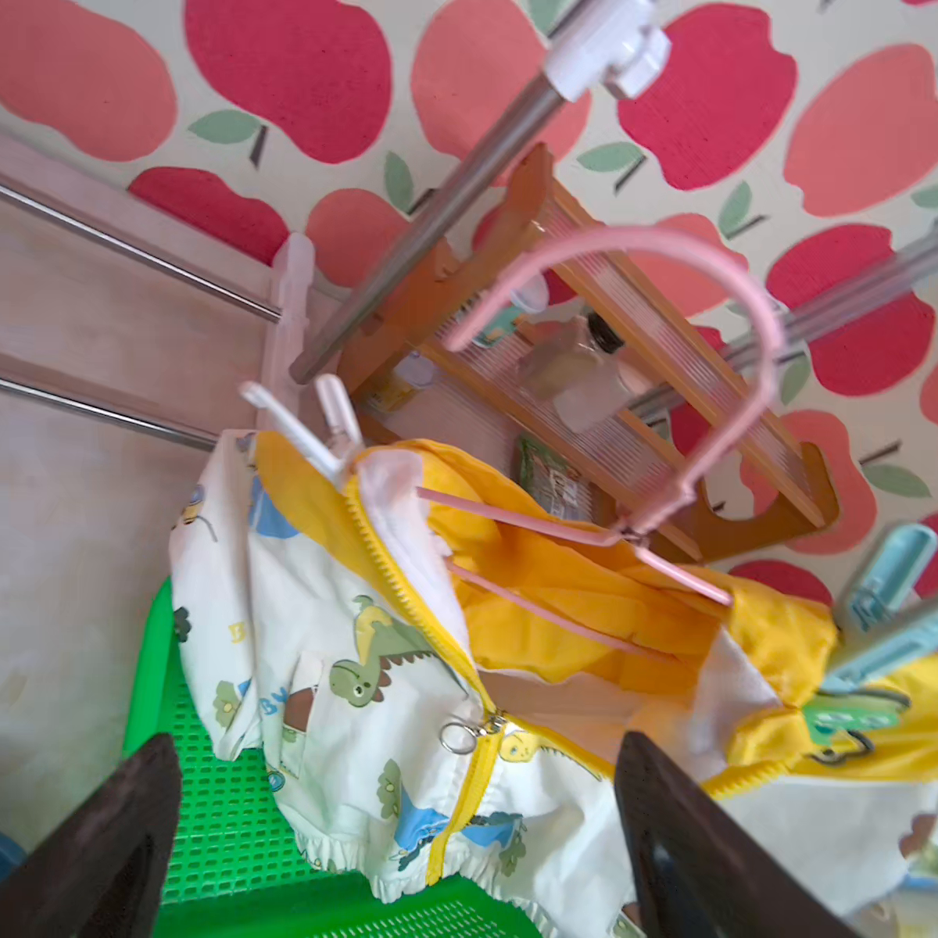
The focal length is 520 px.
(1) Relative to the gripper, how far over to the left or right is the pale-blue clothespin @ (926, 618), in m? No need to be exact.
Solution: Right: 0.15 metres.
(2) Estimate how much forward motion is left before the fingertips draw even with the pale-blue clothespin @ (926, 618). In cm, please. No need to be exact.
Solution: 5 centimetres.
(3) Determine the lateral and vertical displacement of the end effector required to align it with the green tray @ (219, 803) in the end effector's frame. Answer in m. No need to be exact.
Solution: Left: 0.13 metres, then down: 0.29 metres.
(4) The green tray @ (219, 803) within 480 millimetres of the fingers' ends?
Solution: Yes.
